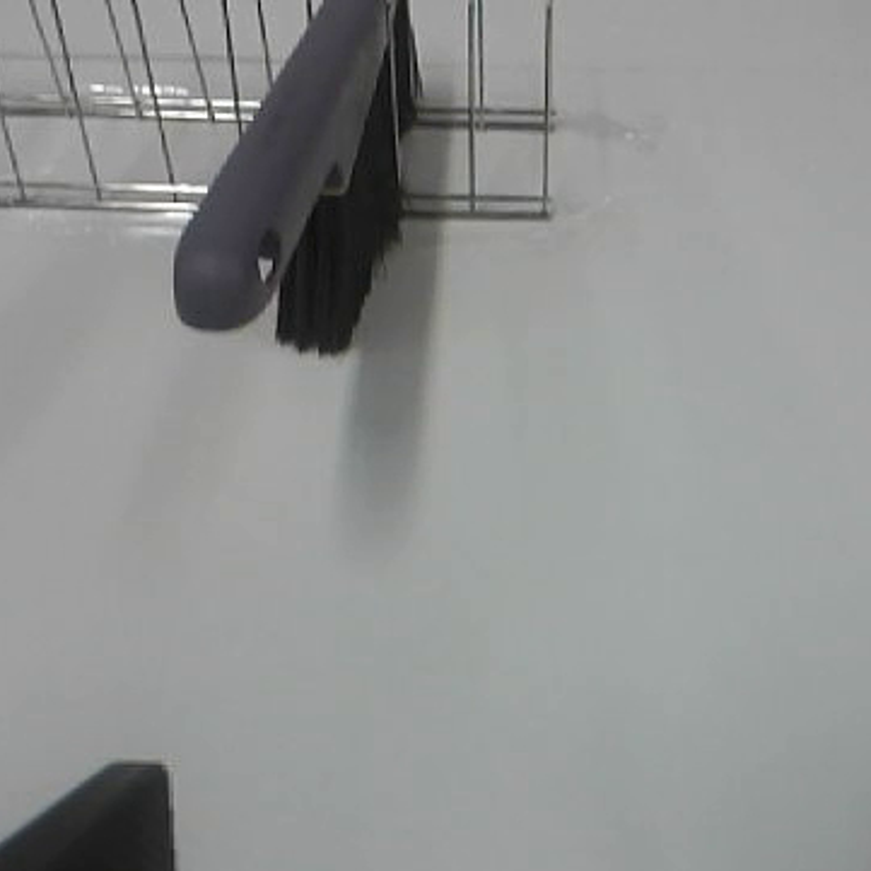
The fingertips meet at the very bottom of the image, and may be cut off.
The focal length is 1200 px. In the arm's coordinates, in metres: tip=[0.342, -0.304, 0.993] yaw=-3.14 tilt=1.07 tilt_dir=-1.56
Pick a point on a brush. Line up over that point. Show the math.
Brush: at (300, 167)
Spot straight below the gripper: below the image
Error right in the image: about -0.073 m
Error up in the image: about 0.308 m
Image right, in the arm's axes = (cos(yaw), sin(yaw)) = (cos(-3.14), sin(-3.14)) = (-1.000, -0.002)
Image up, in the arm's axes = (-sin(yaw), cos(yaw)) = (0.002, -1.000)
Move = error right * image right + error up * image up = -0.073 * (-1.000, -0.002) + 0.308 * (0.002, -1.000) = (0.074, -0.308) m
New position = tip + move = (0.342, -0.304) + (0.074, -0.308) = (0.416, -0.612) m
Length of the move = sqrt(0.074^2 + (-0.308)^2) = 0.317 m
Already lined up (within 0.02 m)? 0.317 >= 0.02, so no
